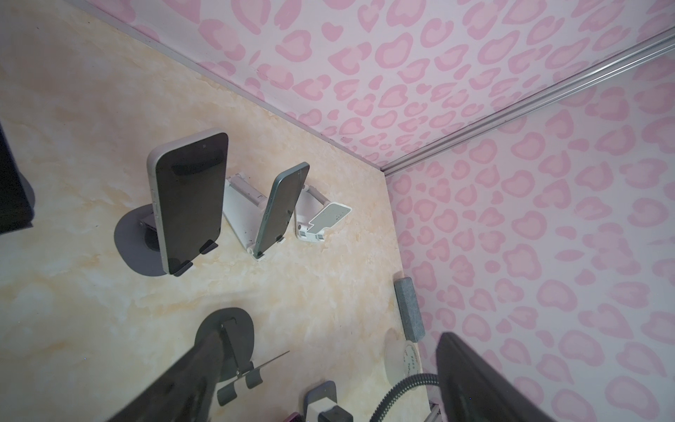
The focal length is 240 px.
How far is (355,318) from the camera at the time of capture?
534mm

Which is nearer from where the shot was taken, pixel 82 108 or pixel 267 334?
pixel 82 108

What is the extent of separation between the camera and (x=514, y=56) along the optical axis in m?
0.506

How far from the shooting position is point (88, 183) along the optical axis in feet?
0.850

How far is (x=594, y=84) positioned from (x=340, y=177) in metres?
0.641

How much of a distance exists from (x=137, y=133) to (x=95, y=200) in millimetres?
98

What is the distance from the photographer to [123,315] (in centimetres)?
25.2

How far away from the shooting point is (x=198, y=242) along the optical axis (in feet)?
0.857

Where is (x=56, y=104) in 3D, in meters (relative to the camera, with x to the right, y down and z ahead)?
(-0.298, -0.109, 0.256)

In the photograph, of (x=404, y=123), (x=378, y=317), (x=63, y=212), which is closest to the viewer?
(x=63, y=212)

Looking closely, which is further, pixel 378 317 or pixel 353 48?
pixel 378 317

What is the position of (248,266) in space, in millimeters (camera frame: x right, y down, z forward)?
(-129, 83, 375)

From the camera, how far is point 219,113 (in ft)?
1.345

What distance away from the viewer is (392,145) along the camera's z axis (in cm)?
76.9

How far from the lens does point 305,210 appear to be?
1.655 ft

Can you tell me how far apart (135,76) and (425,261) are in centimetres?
82.4

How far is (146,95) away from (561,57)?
81.3 centimetres

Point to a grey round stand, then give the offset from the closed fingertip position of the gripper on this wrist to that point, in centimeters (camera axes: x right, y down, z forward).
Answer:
(132, 243), offset (-22.8, -1.5, 17.8)
